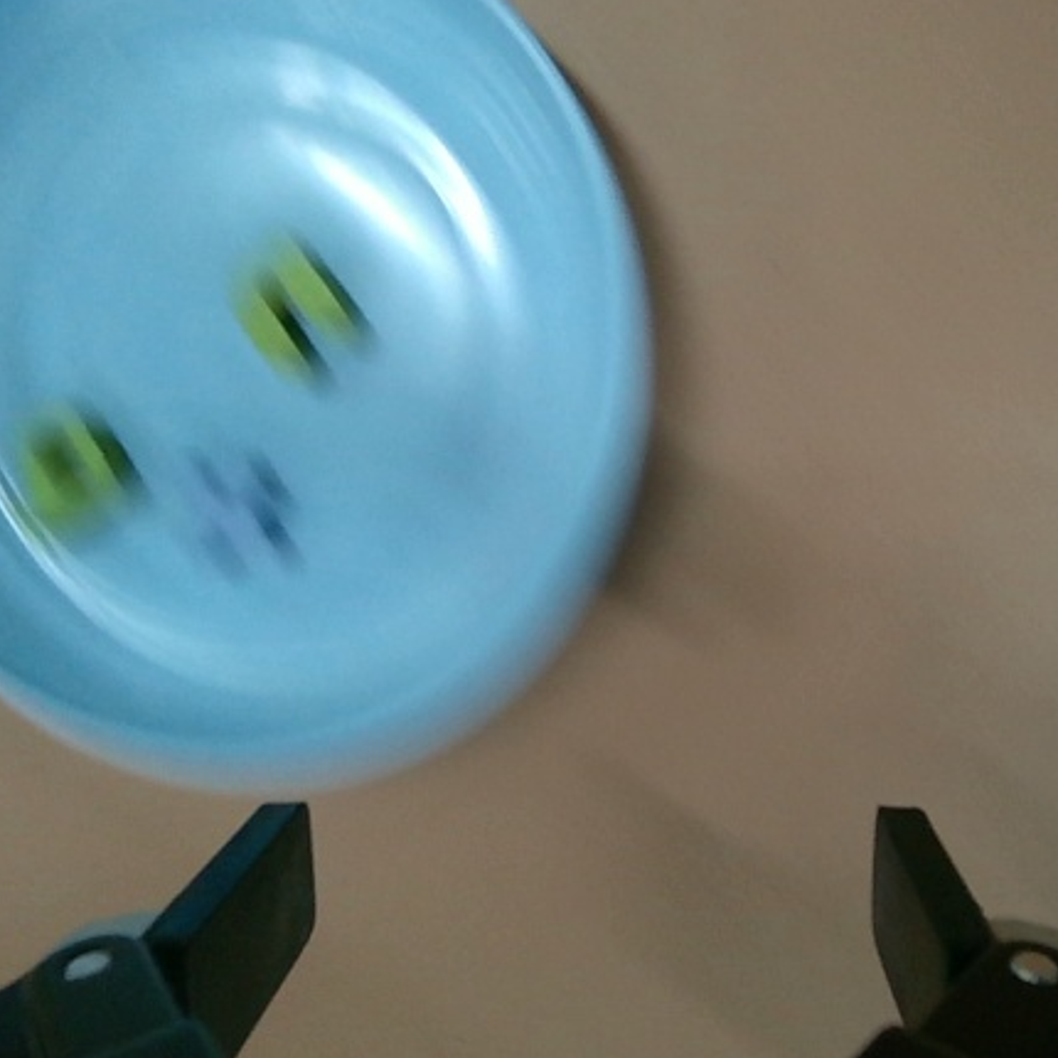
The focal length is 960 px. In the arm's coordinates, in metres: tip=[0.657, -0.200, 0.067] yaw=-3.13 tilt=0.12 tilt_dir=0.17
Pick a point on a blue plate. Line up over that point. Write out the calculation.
Blue plate: pixel (476, 121)
Where the gripper would land: (645, 721)
Offset right in the picture ≈ -0.032 m
Offset up in the picture ≈ 0.140 m
Picture right, in the arm's axes = (cos(yaw), sin(yaw)) = (cos(-3.13), sin(-3.13)) = (-1.000, -0.012)
Picture up, in the arm's axes = (-sin(yaw), cos(yaw)) = (0.012, -1.000)
Move = offset right × picture right + offset up × picture up = -0.032 × (-1.000, -0.012) + 0.140 × (0.012, -1.000) = (0.034, -0.140) m
Goal = tip + move = (0.657, -0.200) + (0.034, -0.140) = (0.691, -0.340) m
Length of the move = √(0.034² + (-0.140)²) = 0.144 m
Lined up already (within 0.02 m)? 0.144 ≥ 0.02, so no
